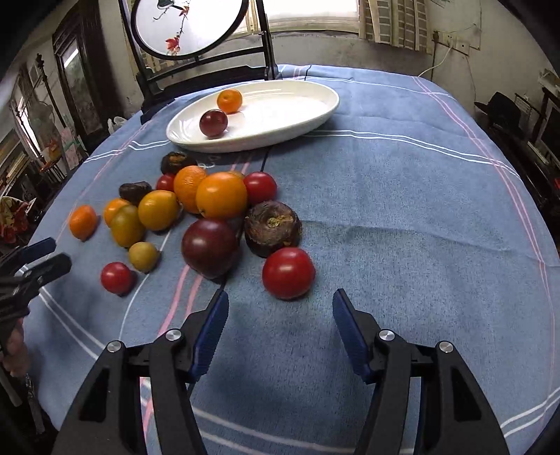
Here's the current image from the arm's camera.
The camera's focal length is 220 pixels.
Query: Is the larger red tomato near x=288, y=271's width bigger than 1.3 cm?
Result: yes
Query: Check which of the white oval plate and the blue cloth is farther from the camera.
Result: white oval plate
